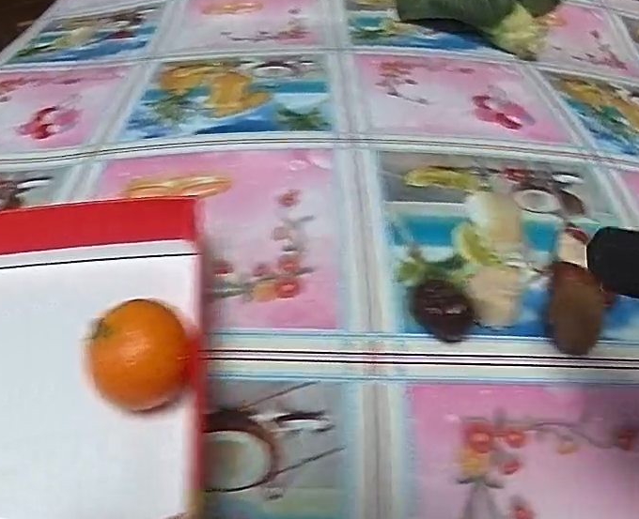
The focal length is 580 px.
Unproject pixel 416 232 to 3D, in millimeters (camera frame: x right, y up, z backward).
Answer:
(43, 13, -257)

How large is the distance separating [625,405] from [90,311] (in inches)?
8.06

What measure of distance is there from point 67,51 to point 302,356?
389mm

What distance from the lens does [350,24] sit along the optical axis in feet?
1.560

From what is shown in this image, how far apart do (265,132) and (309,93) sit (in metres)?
0.061

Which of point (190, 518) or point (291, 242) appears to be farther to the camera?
point (291, 242)

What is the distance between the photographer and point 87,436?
0.167m

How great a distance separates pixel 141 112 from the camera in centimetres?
35.1

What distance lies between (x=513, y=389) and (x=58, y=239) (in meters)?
0.187

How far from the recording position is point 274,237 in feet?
0.828

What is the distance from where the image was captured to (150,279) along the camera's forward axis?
0.734 ft

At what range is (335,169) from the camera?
293 millimetres

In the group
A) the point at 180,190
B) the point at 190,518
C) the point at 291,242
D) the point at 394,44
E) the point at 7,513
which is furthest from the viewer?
the point at 394,44

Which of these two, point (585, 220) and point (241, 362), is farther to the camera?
point (585, 220)

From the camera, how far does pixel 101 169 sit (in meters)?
0.300

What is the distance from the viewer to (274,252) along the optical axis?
244 millimetres

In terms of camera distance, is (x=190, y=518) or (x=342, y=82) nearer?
(x=190, y=518)

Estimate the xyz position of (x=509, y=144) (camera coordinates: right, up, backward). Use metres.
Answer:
(0.111, 0.069, -0.321)

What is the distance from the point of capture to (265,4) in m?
0.505

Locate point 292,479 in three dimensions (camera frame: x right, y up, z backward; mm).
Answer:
(-7, -65, -165)

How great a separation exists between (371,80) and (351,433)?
10.71 inches

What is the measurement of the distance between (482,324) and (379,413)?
0.191 ft

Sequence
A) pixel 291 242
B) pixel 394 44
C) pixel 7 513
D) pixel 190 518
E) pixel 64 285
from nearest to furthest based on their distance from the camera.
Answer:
1. pixel 190 518
2. pixel 7 513
3. pixel 64 285
4. pixel 291 242
5. pixel 394 44
